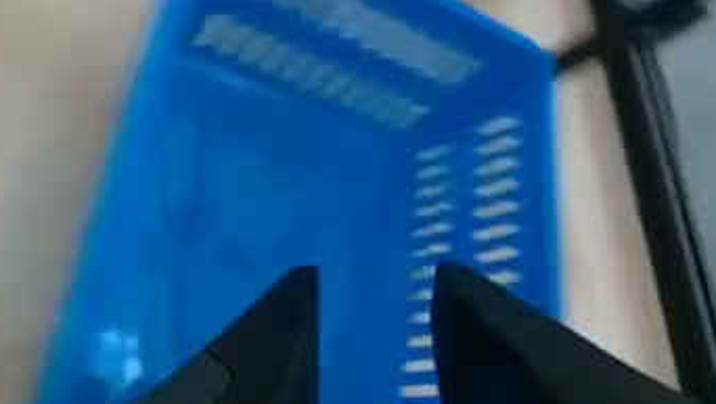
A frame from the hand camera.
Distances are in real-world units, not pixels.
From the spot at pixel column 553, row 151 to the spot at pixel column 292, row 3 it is 8.7 centimeters.
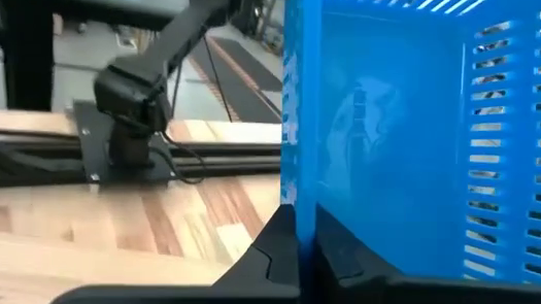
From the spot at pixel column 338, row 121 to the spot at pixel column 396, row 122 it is 3.3 centimeters.
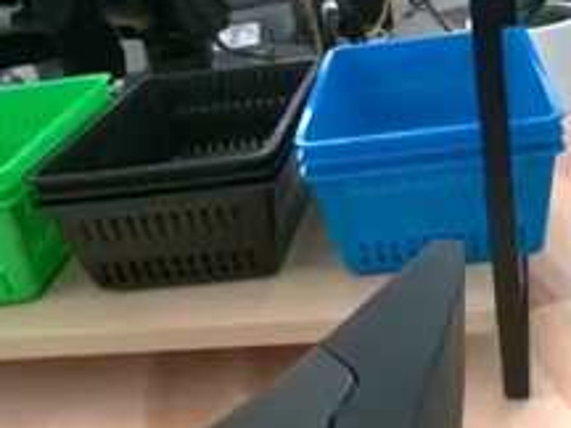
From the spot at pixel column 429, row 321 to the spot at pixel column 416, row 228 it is 30.4 centimeters.
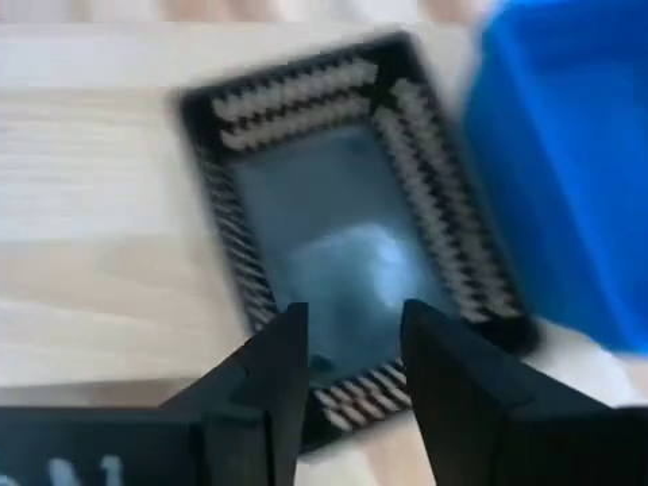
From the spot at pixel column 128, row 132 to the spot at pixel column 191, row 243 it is 7.1 centimeters.
